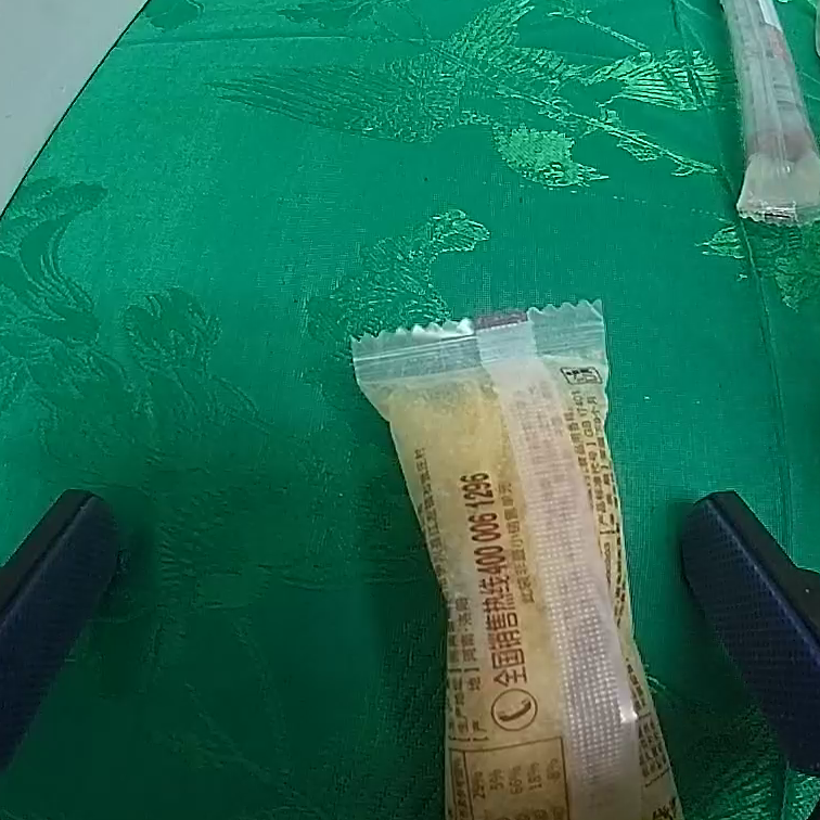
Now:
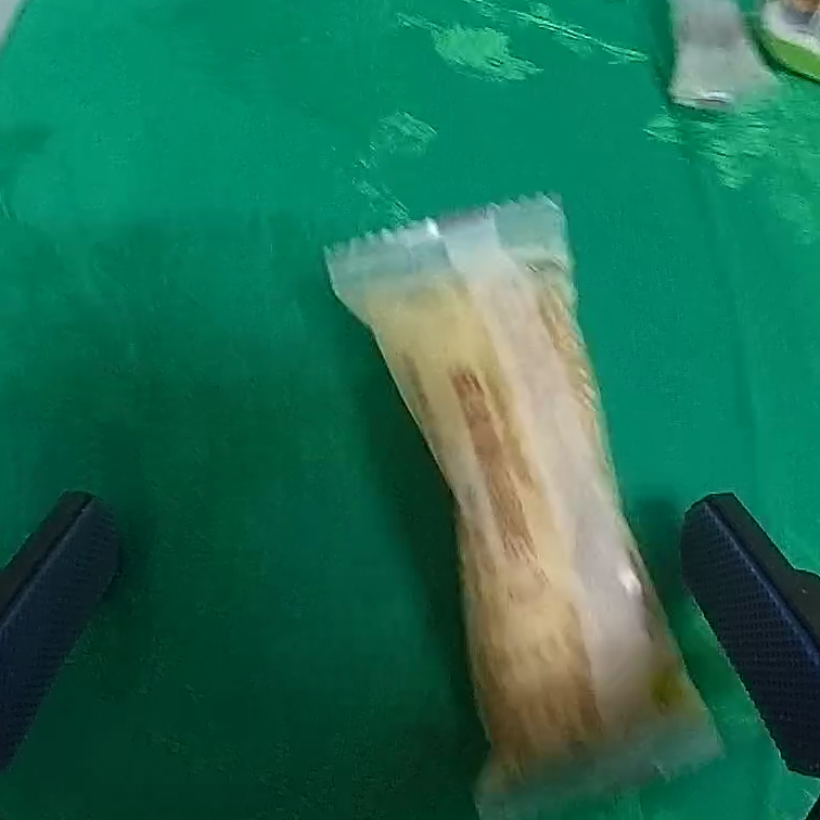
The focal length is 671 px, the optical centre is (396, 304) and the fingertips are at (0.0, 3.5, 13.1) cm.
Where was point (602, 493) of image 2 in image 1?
[610, 618]
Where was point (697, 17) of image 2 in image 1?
[767, 129]
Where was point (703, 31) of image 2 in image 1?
[772, 144]
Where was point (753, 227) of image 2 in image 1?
[807, 349]
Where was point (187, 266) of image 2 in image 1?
[215, 339]
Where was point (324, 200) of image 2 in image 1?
[364, 288]
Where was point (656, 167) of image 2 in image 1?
[712, 283]
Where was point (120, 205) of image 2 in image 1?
[161, 269]
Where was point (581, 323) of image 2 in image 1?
[611, 437]
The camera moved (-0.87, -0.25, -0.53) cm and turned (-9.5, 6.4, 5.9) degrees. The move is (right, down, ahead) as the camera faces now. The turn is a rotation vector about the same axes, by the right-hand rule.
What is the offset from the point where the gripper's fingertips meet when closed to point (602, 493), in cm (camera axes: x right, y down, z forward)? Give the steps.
In image 1: (610, 618)
Lens distortion: too large to triangulate
Depth ≈ 10.5 cm
Right of the camera ≈ 3.4 cm
Down from the camera ≈ 3.2 cm
From the fingertips = (right, down, depth) − fingertips = (3.4, 3.2, 10.5) − (0.0, 3.5, 13.1) = (3.4, -0.3, -2.6) cm
If I closed now, would that point be between the fingertips? maybe
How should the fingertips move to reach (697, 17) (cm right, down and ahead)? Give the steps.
In image 1: (767, 129)
Lens distortion: too large to triangulate
Depth ≈ 17.1 cm
Right of the camera ≈ 8.9 cm
Down from the camera ≈ -8.5 cm
From the fingertips = (right, down, depth) − fingertips = (8.9, -8.5, 17.1) − (0.0, 3.5, 13.1) = (8.9, -12.0, 4.0) cm
If I closed now, would that point be between the fingertips? no
